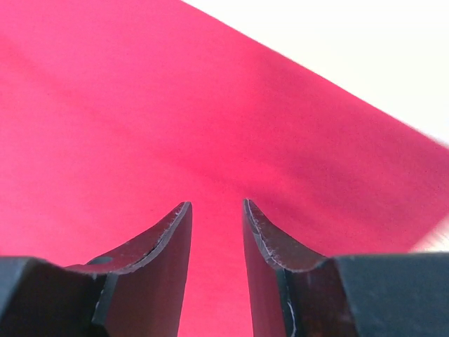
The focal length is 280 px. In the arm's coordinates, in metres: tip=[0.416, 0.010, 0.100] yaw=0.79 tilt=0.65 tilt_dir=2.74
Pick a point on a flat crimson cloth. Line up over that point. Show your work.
Flat crimson cloth: pixel (176, 126)
Where the gripper would land: (244, 170)
Offset right in the image ~ -0.056 m
Offset up in the image ~ 0.033 m
Image right, in the arm's axes = (cos(yaw), sin(yaw)) = (cos(0.79), sin(0.79)) = (0.704, 0.710)
Image up, in the arm's axes = (-sin(yaw), cos(yaw)) = (-0.710, 0.704)
Move = offset right * image right + offset up * image up = -0.056 * (0.704, 0.710) + 0.033 * (-0.710, 0.704) = (-0.063, -0.017) m
Goal = tip + move = (0.416, 0.010) + (-0.063, -0.017) = (0.353, -0.007) m
Distance to move = sqrt((-0.063)**2 + (-0.017)**2) = 0.065 m
Lined up before the move (within 0.02 m)? 0.065 >= 0.02, so no
